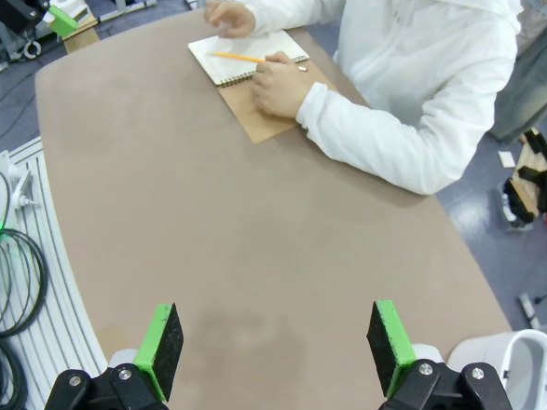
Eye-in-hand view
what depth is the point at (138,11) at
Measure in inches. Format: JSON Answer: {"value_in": 76.8}
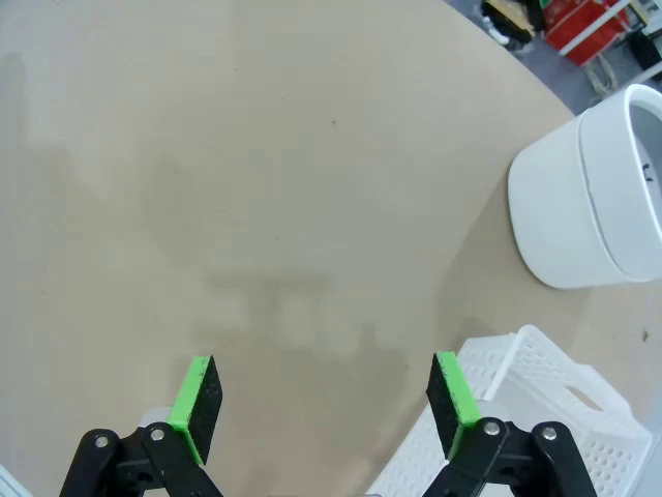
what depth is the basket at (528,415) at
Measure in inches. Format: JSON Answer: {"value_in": 10.5}
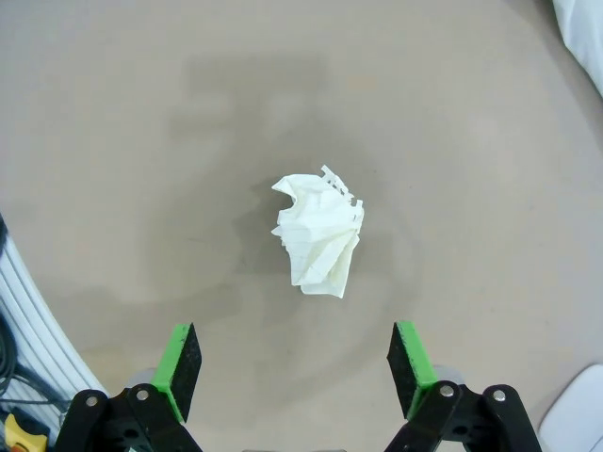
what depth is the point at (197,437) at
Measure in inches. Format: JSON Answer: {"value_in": 9.9}
